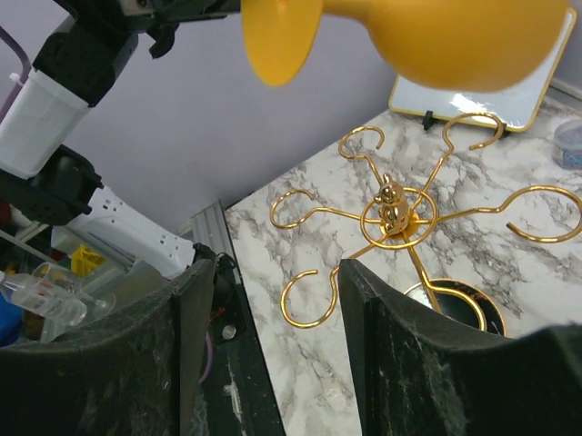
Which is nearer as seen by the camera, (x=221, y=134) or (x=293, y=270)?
(x=293, y=270)

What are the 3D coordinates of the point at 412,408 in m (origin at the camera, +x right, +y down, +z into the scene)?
(0.022, 0.035, 0.066)

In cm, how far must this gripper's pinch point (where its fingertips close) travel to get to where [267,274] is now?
58.3

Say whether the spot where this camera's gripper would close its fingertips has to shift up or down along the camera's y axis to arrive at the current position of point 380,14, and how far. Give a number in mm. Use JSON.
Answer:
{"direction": "up", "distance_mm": 120}

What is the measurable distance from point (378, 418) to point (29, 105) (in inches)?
16.46

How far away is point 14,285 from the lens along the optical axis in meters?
0.783

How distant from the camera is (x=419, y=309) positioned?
0.296 ft

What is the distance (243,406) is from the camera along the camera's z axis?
58.3 cm

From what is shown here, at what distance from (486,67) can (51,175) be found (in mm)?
496

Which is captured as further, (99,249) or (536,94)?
(99,249)

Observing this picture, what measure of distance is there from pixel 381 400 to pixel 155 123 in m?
0.778

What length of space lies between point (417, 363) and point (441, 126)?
0.781m

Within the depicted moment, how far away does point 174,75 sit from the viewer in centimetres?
70.3

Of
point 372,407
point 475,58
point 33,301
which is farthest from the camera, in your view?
point 33,301

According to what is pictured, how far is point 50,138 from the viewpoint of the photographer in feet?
1.268

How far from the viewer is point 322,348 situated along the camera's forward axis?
582mm

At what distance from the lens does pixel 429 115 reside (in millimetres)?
731

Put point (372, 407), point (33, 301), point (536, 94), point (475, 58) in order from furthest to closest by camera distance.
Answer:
1. point (33, 301)
2. point (536, 94)
3. point (475, 58)
4. point (372, 407)

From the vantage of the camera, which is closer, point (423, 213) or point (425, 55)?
point (425, 55)

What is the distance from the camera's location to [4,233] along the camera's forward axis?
2142 mm

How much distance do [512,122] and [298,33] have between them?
63.7 cm

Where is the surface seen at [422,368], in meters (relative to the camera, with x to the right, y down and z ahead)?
(0.021, 0.025, 0.059)

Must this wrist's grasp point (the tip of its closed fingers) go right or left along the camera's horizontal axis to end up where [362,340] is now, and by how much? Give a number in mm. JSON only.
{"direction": "right", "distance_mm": 27}

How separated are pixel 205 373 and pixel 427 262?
1.439 feet

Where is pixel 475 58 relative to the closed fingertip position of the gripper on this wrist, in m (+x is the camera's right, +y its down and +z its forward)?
(0.103, -0.103, 0.038)

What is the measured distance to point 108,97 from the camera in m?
0.691

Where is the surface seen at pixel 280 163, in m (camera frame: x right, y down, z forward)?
(-0.031, -0.144, 0.914)
